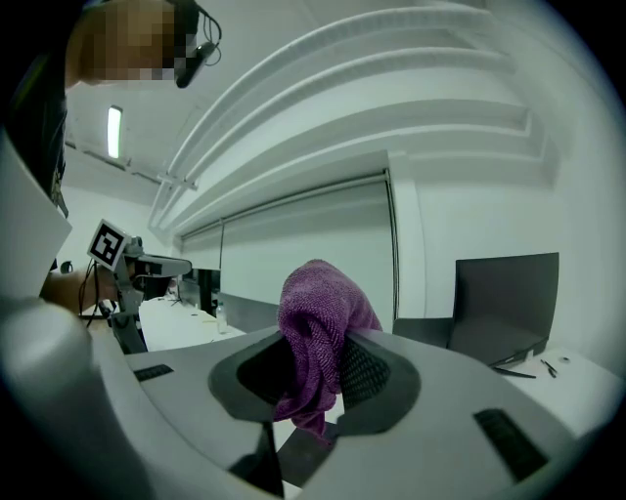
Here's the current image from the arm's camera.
1. Who's closer to the camera, the spot at pixel (352, 141) or the spot at pixel (424, 166)? Reply in plain English.
the spot at pixel (424, 166)
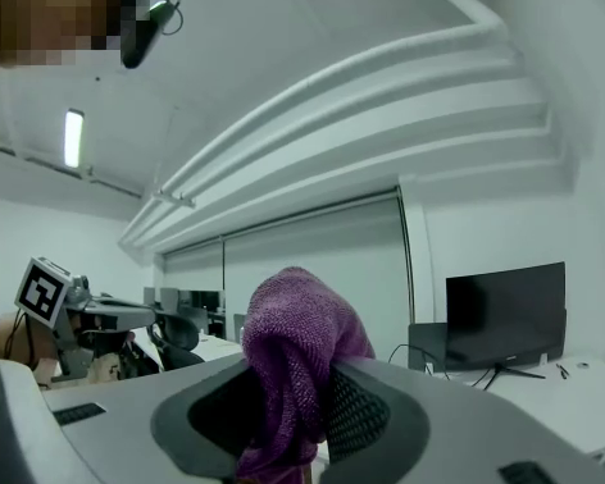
2. Who's closer to the camera, the spot at pixel (440, 373) or the spot at pixel (237, 236)? Reply in plain English.
the spot at pixel (440, 373)
